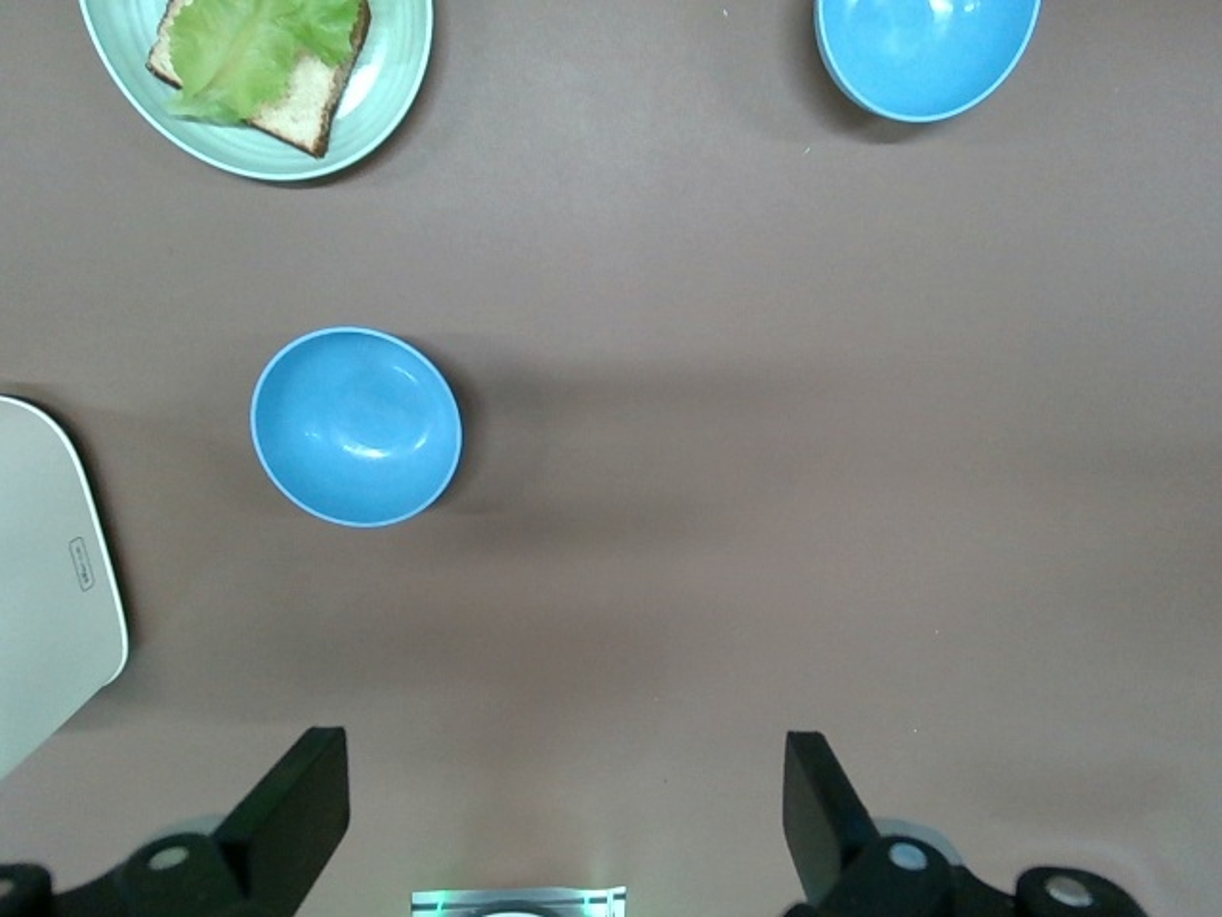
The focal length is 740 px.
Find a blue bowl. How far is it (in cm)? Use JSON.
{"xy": [354, 415], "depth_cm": 52.3}
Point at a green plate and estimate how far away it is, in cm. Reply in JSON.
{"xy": [388, 75], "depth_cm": 46.4}
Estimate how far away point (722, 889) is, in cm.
70.1
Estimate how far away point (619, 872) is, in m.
0.686
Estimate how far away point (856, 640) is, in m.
0.624
